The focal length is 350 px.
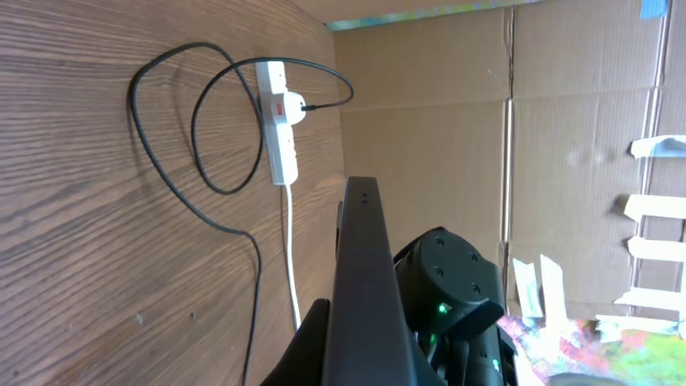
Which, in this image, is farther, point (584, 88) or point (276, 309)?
point (584, 88)

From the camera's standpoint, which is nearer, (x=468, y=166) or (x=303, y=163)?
(x=303, y=163)

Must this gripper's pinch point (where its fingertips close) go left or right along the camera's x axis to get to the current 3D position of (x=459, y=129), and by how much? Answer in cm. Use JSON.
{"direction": "right", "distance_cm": 30.3}

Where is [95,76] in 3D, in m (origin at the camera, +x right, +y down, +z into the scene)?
(-0.212, -0.100, 0.294)

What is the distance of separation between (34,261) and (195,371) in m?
0.226

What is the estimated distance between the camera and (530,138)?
868mm

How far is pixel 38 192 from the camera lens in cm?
25.0

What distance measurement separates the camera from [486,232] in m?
0.956

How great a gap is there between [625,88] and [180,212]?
954 mm

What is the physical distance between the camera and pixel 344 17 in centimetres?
83.1

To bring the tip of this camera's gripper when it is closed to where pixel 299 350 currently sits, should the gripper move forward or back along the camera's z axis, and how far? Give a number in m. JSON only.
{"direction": "back", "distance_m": 0.019}

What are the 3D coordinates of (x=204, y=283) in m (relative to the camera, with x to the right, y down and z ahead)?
(-0.169, 0.109, 0.420)

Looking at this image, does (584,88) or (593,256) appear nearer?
(584,88)

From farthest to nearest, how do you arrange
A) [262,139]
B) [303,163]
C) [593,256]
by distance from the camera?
[593,256] → [303,163] → [262,139]

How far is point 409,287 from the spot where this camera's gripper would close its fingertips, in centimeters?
14.0

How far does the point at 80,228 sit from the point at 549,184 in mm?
952

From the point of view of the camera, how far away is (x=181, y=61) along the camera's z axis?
392mm

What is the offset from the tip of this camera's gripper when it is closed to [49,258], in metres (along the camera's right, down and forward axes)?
(-0.217, 0.015, 0.160)

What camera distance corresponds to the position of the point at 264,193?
22.22 inches

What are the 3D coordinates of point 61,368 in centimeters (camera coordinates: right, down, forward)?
(-21.4, 13.3, 26.2)

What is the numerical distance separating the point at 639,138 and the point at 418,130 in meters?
0.508

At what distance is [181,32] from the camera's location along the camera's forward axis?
1.291 feet

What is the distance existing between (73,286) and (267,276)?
1.038ft

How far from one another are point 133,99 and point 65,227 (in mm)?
132

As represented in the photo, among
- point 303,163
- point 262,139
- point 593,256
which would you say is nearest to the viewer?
point 262,139

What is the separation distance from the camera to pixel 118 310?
12.12 inches

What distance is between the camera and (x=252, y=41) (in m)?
0.539
